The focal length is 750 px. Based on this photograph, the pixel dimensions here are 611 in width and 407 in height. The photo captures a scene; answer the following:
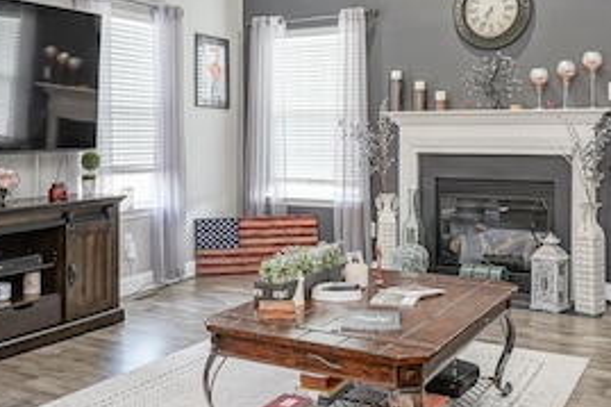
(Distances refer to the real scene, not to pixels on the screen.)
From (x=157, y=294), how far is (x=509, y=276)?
2.72 m

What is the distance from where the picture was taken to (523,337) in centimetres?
468

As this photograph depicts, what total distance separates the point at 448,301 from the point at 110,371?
1.89 metres

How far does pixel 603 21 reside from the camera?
5373 millimetres

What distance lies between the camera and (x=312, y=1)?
6.49 metres

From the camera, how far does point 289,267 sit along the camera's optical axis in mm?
3163

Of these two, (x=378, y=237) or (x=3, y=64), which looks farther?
(x=378, y=237)

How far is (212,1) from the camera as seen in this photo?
21.9 ft

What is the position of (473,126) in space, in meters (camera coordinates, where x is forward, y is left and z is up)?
(5.73, -1.29, 0.60)

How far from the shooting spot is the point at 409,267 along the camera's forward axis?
5764mm

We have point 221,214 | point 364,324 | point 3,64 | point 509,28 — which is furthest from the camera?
point 221,214

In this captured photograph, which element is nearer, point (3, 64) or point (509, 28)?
point (3, 64)

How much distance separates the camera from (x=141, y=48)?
588 centimetres

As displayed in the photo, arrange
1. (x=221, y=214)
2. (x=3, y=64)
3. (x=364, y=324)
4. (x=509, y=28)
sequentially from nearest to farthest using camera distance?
(x=364, y=324) → (x=3, y=64) → (x=509, y=28) → (x=221, y=214)

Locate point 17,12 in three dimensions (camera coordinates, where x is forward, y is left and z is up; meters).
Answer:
(4.52, 1.78, 1.18)

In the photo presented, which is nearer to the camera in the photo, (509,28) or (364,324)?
(364,324)

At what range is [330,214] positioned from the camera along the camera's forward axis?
660cm

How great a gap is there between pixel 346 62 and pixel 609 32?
6.75 feet

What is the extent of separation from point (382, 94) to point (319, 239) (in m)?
1.40

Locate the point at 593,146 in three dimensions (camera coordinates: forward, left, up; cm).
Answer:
(531, -204, 41)

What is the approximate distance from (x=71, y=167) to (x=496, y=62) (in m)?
3.28

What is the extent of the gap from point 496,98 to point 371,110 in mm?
1081

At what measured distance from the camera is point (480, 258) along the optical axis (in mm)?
5896
